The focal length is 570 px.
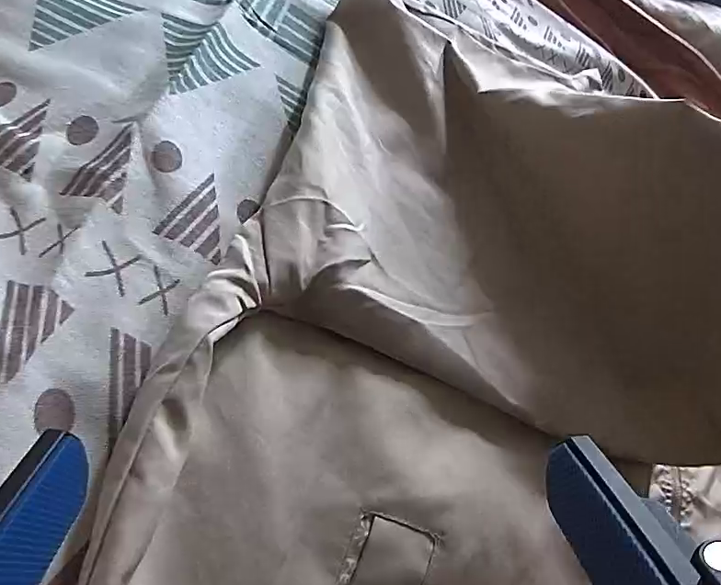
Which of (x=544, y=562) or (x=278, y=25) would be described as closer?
(x=544, y=562)

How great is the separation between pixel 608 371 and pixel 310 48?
252 millimetres

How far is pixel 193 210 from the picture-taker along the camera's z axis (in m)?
0.216

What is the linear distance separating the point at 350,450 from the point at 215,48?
208 mm

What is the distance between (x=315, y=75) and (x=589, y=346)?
0.662 ft

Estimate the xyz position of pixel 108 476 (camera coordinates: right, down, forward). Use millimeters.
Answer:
(-74, 56, 152)

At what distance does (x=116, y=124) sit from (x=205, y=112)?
4.5 cm

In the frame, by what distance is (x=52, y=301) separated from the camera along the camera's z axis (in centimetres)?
16.9

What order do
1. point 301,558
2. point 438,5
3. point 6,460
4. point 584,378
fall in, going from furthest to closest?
point 438,5, point 584,378, point 301,558, point 6,460

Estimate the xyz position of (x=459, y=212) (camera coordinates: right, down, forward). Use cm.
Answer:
(5.4, -4.3, 30.2)

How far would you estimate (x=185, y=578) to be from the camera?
14.9 cm

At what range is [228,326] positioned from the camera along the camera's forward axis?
7.45 inches

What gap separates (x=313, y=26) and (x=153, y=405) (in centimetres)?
27.1

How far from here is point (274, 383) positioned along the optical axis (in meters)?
0.197

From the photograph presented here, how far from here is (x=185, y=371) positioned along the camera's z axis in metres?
0.175

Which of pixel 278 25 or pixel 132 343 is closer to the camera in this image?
pixel 132 343

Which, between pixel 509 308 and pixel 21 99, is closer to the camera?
pixel 21 99

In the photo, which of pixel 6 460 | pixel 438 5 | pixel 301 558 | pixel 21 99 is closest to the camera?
pixel 6 460

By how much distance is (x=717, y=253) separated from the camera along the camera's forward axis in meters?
0.219

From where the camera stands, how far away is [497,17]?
493mm

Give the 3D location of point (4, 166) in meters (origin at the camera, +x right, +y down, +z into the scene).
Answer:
(-0.137, -0.048, 0.184)

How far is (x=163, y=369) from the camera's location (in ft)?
0.565

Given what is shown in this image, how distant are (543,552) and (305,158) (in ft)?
0.638
